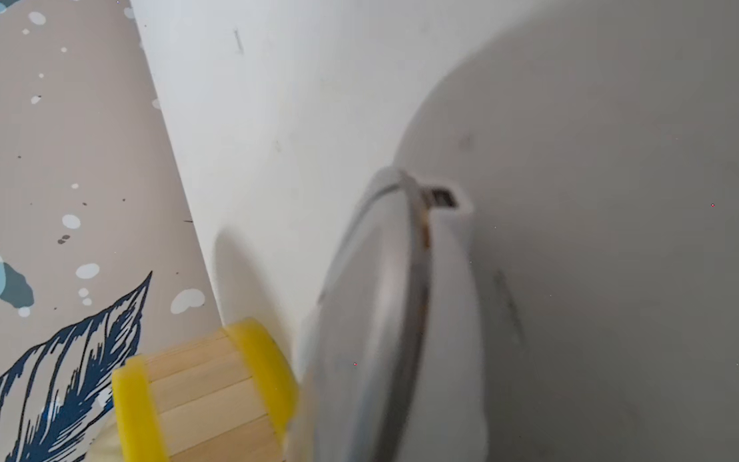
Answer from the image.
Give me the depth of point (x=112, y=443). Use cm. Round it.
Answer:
18cm
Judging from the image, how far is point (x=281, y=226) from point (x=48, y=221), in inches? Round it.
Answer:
12in
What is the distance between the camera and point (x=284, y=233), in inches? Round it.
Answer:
6in
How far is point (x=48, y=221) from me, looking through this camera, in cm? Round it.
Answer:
34cm
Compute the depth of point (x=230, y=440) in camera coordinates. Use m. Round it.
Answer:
0.16m
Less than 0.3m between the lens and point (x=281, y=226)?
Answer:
Yes
